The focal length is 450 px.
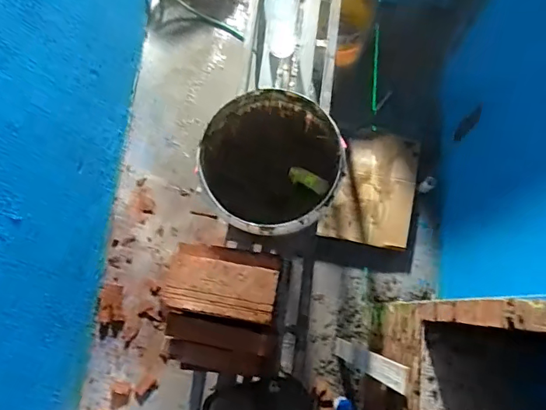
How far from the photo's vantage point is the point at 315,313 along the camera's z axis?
1.971 meters

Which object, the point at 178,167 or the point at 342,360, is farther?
the point at 178,167

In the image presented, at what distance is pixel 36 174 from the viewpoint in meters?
1.421

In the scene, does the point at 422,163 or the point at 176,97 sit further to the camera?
the point at 176,97

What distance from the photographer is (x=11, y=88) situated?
4.200 feet

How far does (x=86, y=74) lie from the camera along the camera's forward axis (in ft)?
5.592

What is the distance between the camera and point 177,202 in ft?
6.883

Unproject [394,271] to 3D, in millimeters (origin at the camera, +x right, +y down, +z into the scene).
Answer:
(529, 288, 1978)

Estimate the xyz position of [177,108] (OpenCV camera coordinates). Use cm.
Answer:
(-45.9, -46.4, 218.8)

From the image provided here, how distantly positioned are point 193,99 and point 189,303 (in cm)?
152.4

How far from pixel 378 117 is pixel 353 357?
1062 mm

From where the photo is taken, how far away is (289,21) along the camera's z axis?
135.3 cm

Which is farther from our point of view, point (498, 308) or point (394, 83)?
point (394, 83)

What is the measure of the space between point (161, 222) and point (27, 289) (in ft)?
2.437

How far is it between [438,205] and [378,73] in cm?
69.7

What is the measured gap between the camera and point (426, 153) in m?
1.995

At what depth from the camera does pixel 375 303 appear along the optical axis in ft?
6.482

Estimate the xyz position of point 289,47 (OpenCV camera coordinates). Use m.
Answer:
(0.048, -0.475, 1.374)

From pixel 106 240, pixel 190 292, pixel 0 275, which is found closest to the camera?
pixel 190 292

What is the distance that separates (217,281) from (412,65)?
1.584 metres

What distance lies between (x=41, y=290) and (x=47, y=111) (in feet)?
1.888

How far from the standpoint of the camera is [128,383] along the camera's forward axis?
1.902 metres

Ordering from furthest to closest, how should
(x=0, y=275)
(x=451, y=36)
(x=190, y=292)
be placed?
(x=451, y=36) → (x=0, y=275) → (x=190, y=292)
